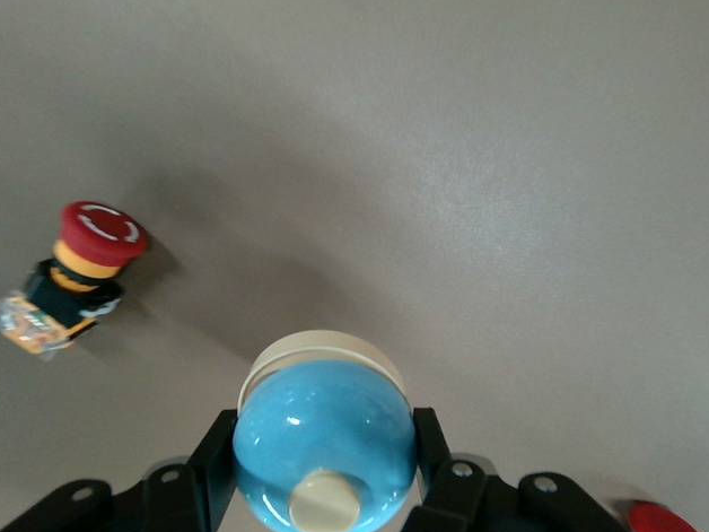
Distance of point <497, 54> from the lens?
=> Somewhere near 8.2 inches.
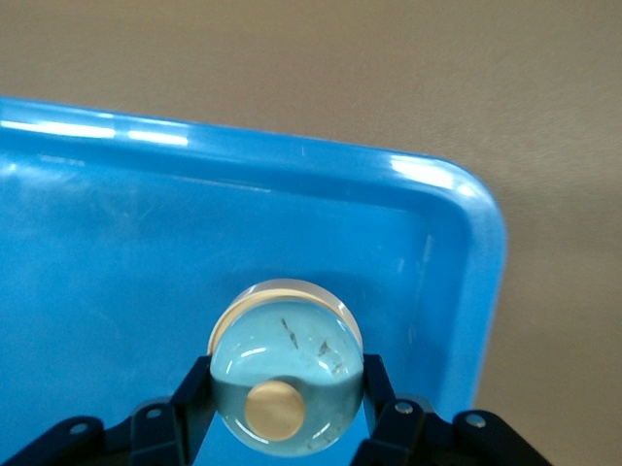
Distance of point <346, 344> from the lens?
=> Somewhere near 5.2 inches.
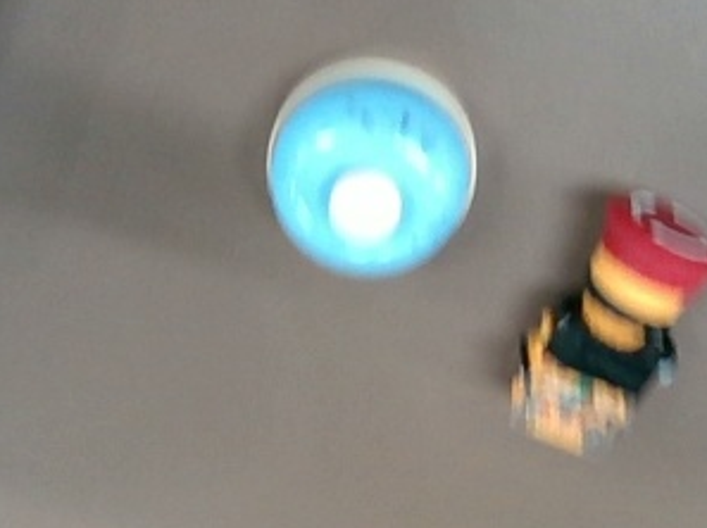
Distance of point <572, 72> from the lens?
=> Somewhere near 10.9 inches.
